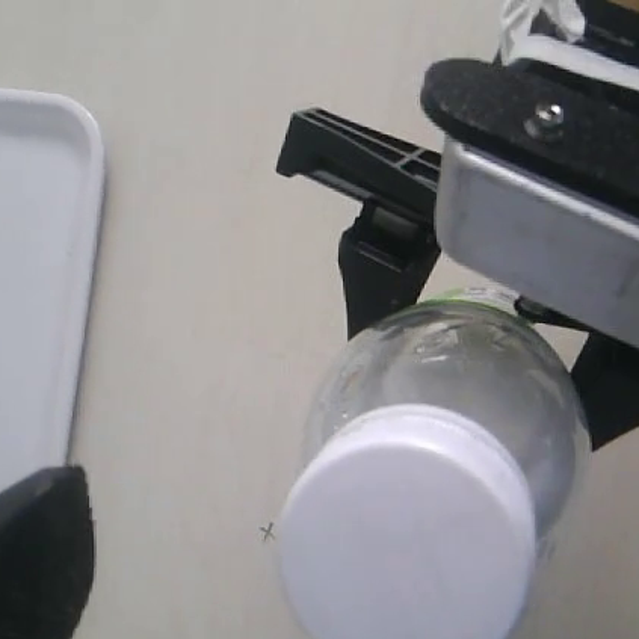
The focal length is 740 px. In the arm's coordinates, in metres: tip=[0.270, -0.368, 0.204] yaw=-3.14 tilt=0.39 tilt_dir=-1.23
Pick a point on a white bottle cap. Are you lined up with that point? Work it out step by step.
White bottle cap: at (407, 549)
Spot straight below the gripper: (395, 527)
Error right in the picture ≈ 0.003 m
Error up in the picture ≈ 0.001 m
Picture right, in the arm's axes = (cos(yaw), sin(yaw)) = (cos(-3.14), sin(-3.14)) = (-1.000, -0.002)
Picture up, in the arm's axes = (-sin(yaw), cos(yaw)) = (0.002, -1.000)
Move = error right × picture right + error up × picture up = 0.003 × (-1.000, -0.002) + 0.001 × (0.002, -1.000) = (-0.003, -0.001) m
Goal = tip + move = (0.270, -0.368) + (-0.003, -0.001) = (0.267, -0.369) m
Distance to move = √((-0.003)² + (-0.001)²) = 0.003 m
Lined up (within 0.02 m)? 0.003 < 0.02, so yes
